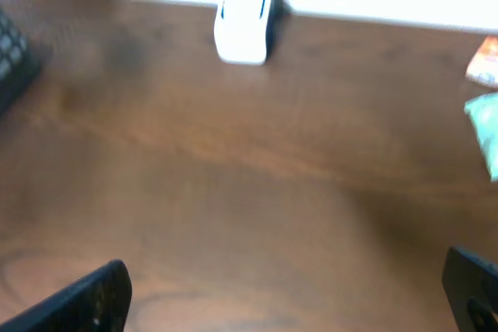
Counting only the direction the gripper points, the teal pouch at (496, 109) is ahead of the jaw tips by 34 centimetres.
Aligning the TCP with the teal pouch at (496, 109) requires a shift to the right.
